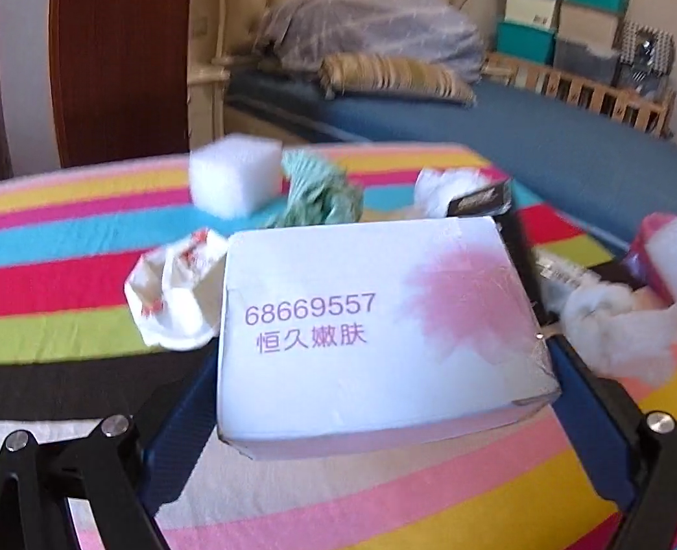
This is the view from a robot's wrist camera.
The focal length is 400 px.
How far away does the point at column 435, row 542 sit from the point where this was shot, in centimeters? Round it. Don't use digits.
fourteen centimetres

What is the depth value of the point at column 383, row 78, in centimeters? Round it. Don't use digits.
one hundred twenty-six centimetres

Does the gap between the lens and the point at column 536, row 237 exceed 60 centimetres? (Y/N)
N

